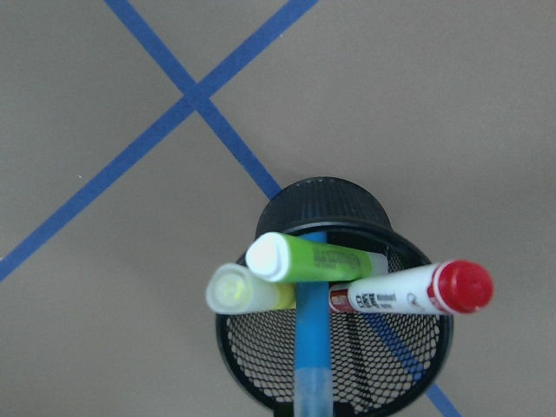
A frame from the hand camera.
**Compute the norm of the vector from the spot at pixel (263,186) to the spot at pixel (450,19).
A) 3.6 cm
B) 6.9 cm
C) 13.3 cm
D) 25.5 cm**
C

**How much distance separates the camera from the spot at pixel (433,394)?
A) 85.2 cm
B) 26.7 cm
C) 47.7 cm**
B

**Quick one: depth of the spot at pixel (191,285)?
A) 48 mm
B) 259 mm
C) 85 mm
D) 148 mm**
B

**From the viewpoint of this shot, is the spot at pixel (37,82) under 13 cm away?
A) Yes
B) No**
B

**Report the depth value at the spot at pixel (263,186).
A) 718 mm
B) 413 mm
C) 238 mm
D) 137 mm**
C

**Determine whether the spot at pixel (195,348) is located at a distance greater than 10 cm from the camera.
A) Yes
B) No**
A

